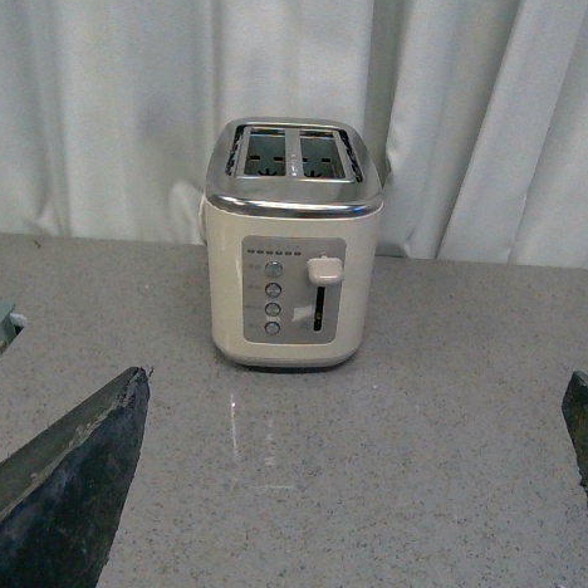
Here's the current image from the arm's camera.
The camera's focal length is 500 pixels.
**Question:** lateral delta fingertips to the toaster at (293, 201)
Answer in cm.
**Answer:** left by 1.8cm

**Question:** Checking: how far is the toaster from my camera right now (cm)?
**Answer:** approx. 38.9cm

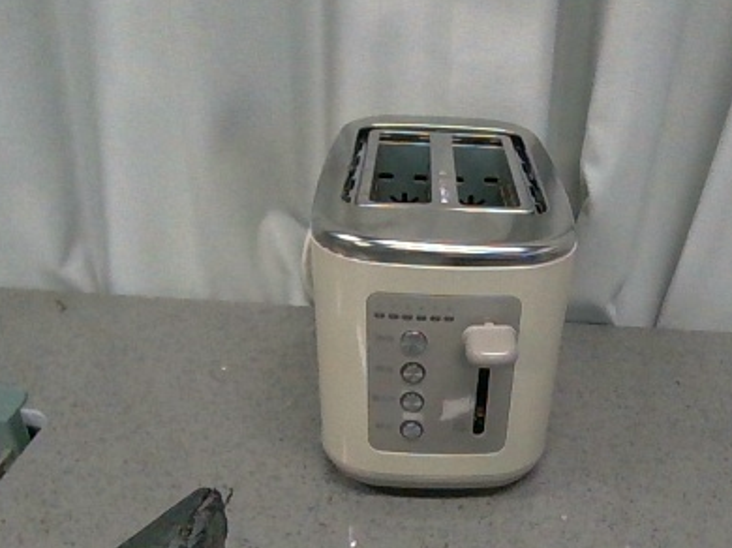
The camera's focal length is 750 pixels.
**Question:** lateral delta fingertips to the toaster
Answer in cm.
**Answer:** left by 1.8cm

**Question:** Checking: how far is the toaster from my camera right now (cm)?
**Answer:** approx. 38.8cm

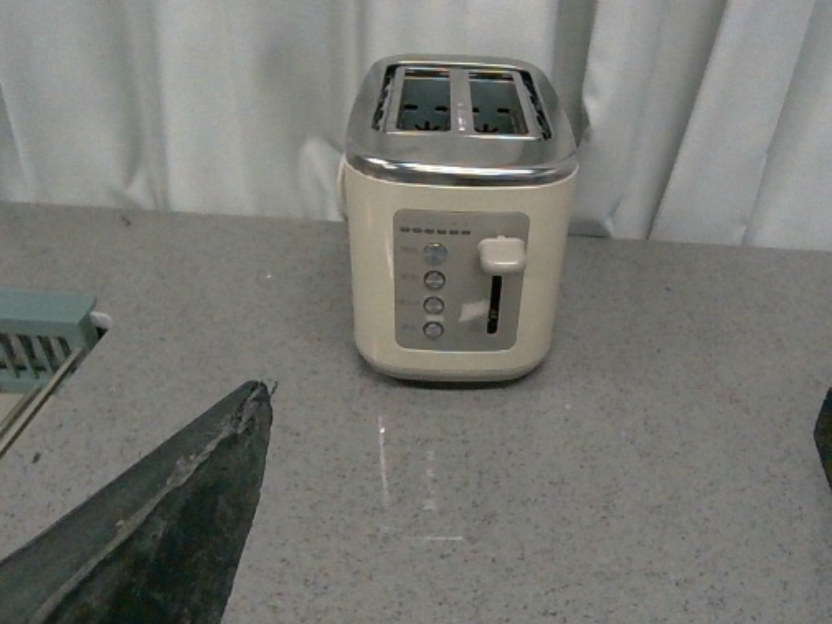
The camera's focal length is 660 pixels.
**Question:** lateral delta fingertips to the toaster
Answer in cm.
**Answer:** left by 2.1cm

**Question:** Checking: how far is the toaster from my camera right now (cm)?
**Answer:** approx. 39.1cm

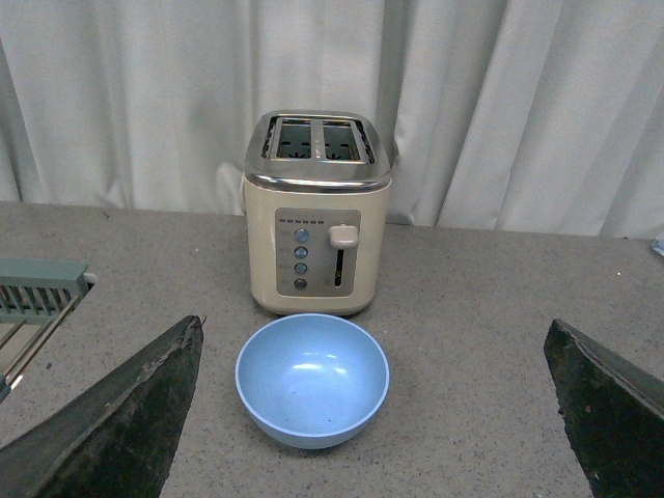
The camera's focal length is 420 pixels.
**Question:** lateral delta fingertips to the toaster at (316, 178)
Answer in cm.
**Answer:** left by 2.3cm

**Question:** Checking: how far is the blue bowl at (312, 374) from my camera right now (cm)?
**Answer:** approx. 42.4cm

